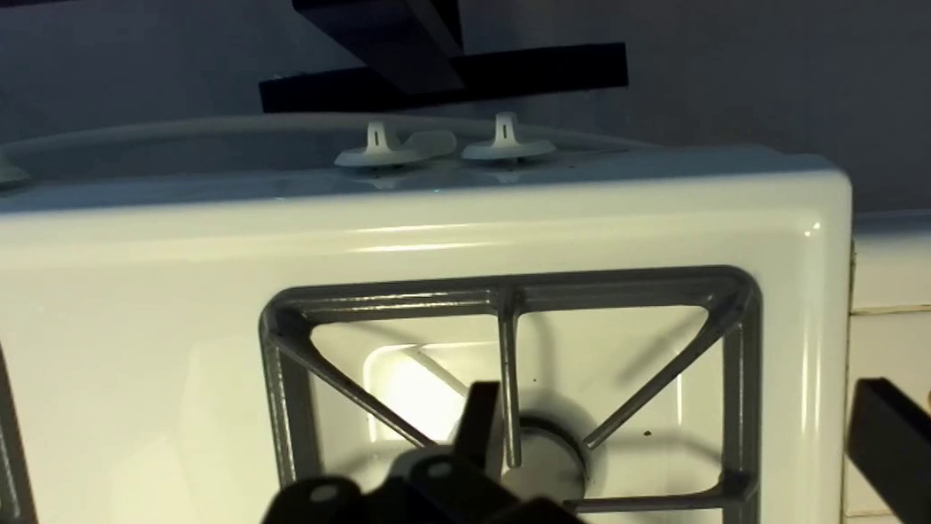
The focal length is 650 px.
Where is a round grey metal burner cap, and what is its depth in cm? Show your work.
Pixel: (548, 477)
Edge pixels: (522, 455), (586, 476)
Span in pixels = √((586 - 522)² + (476 - 455)²) = 67 px
Real span ≈ 3.7 cm
Depth = focal length × real span / span in pixels = 650 × 3.7 / 67 = 35.9 cm
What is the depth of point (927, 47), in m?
1.162
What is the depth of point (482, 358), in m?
0.376
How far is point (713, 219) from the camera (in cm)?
33.7
